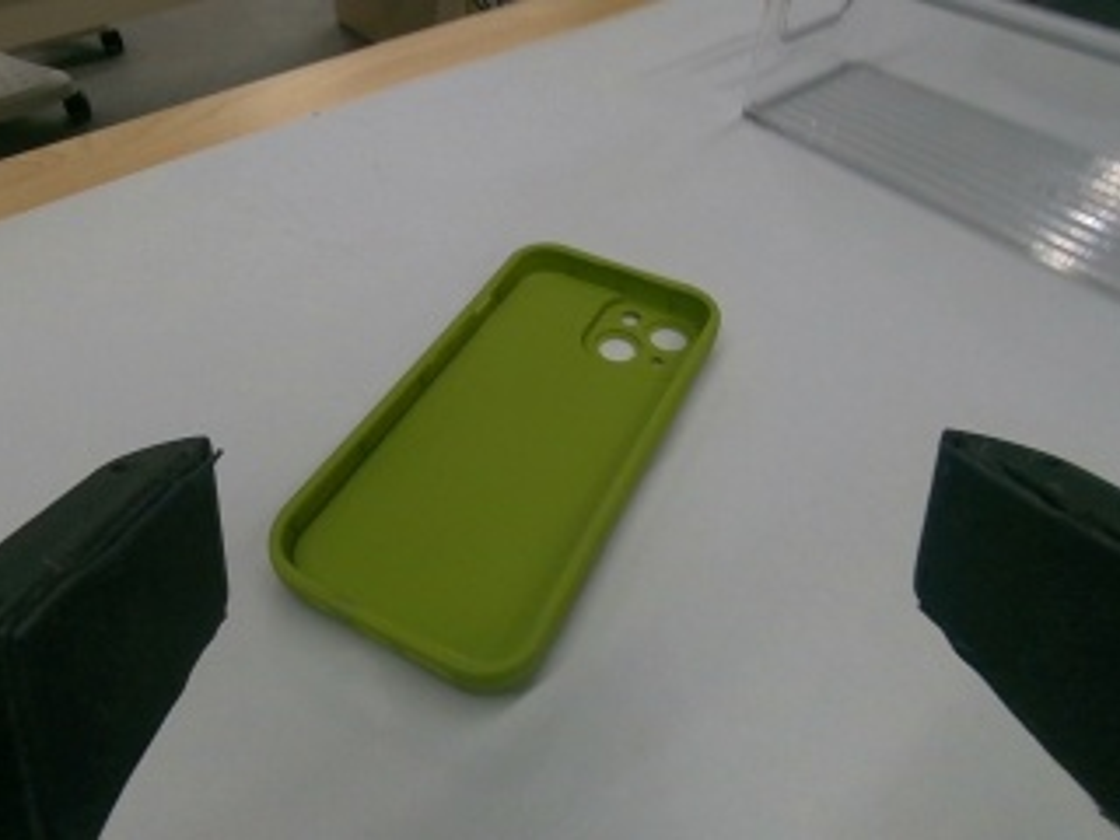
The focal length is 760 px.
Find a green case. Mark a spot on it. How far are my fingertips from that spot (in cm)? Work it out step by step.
Where the fingertips would meet: at (556, 470), depth ≈ 11.4 cm
Green case: at (442, 533), depth ≈ 20.5 cm
Forward = object depth - fingertip depth = 20.5 - 11.4 = 9.1 cm
Right of the fingertips ≈ -2.3 cm
Down from the fingertips ≈ 2.3 cm
Straight-line distance = √(forward² + right² + down²) = √(9.1² + (-2.3)² + 2.3²) = 9.7 cm
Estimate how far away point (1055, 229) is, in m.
0.293
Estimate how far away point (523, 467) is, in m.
0.219
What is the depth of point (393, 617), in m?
0.188
